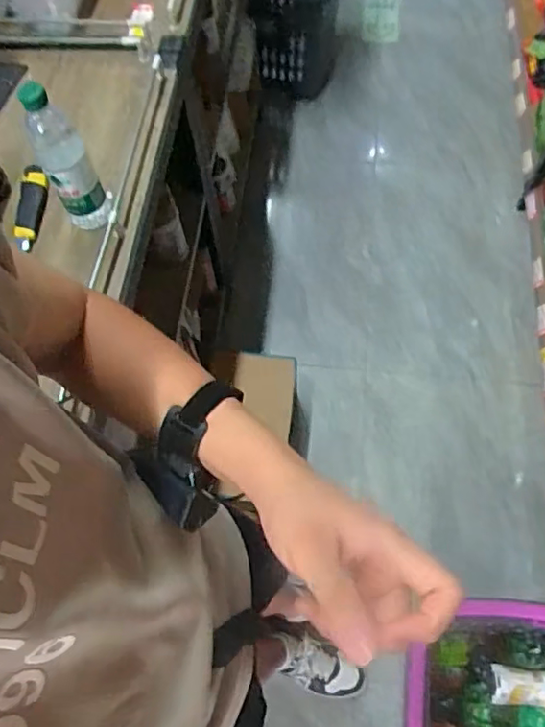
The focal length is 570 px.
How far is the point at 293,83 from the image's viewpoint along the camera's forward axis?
2061 millimetres

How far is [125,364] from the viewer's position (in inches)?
16.96

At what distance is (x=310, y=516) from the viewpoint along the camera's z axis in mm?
343

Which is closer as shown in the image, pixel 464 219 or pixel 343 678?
pixel 343 678

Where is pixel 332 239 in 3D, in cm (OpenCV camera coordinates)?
(20.0, -41.4, 190.4)

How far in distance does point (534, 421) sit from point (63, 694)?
1471 mm

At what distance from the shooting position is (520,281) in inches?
70.22

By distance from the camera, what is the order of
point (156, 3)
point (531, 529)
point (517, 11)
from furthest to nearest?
1. point (517, 11)
2. point (531, 529)
3. point (156, 3)

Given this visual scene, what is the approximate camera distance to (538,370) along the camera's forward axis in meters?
1.66

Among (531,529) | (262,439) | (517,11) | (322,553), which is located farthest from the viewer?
(517,11)

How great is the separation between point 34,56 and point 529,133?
1543 mm

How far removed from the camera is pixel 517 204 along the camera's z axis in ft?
6.12

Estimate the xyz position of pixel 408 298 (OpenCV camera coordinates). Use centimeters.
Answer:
(43.3, -20.6, 182.2)

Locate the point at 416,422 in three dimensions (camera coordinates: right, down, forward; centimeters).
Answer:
(42.3, 17.3, 167.5)

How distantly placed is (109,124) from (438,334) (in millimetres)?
1192

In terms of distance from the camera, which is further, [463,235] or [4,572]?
[463,235]

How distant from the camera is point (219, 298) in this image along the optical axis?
1.67m

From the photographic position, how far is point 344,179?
198.9cm

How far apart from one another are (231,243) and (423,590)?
64.31 inches

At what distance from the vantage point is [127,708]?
15.51 inches

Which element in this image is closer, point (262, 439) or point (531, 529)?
point (262, 439)

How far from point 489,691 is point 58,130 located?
1.18 meters

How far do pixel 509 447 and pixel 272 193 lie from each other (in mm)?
1148
